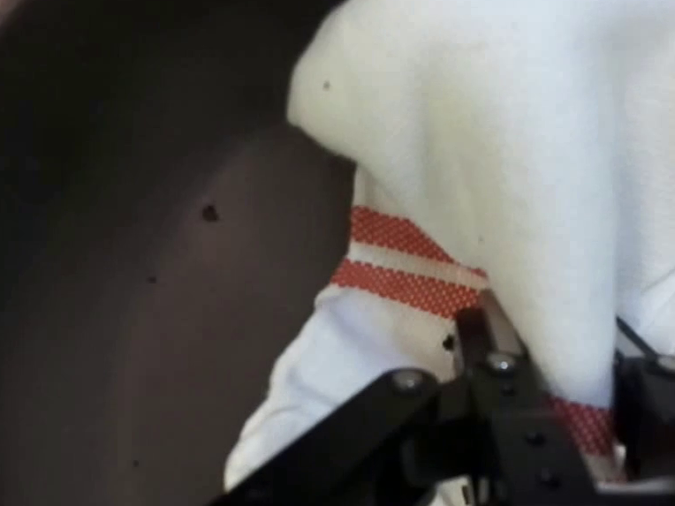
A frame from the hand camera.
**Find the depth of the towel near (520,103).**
roughly 125 mm

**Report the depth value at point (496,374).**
roughly 121 mm

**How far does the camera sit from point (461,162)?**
roughly 134 mm

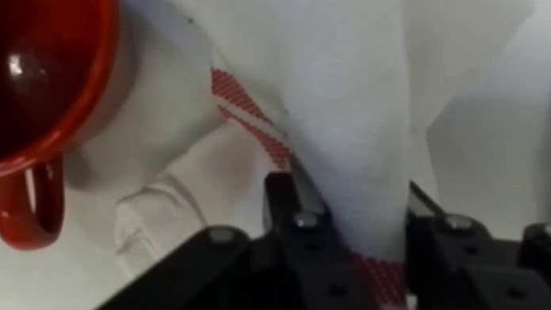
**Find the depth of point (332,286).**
roughly 101 mm

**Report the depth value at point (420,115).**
roughly 152 mm

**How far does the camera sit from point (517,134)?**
roughly 248 mm

